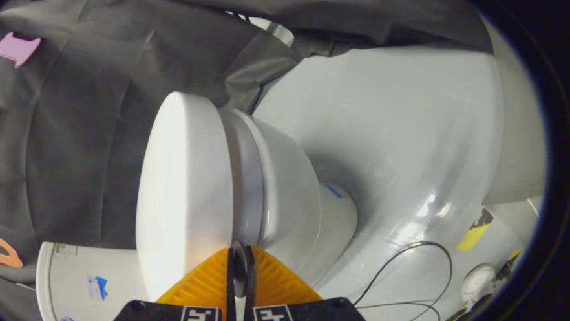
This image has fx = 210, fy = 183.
- Which of the pale grey glossy floor at (403, 139) or the black cloth booth wall at (93, 145) is the shorter distance from the camera?
- The pale grey glossy floor.
- is pixel (236, 64) further away than 200 centimeters from cam
- No.
- Compare the depth of pixel (97, 62) and pixel (268, 93); which is closer to the camera?
- Pixel (97, 62).
- Pixel (204, 68) — depth (centimeters)? No need to be exact.
- 80 centimeters.
- Please tell me the depth of pixel (267, 36) as seen from the camera. Report lengths in centimeters. No need to be exact.
- 86 centimeters.
- What's the range from the camera to pixel (351, 44) (centimeters)? No need to be exact.
- 58 centimeters.
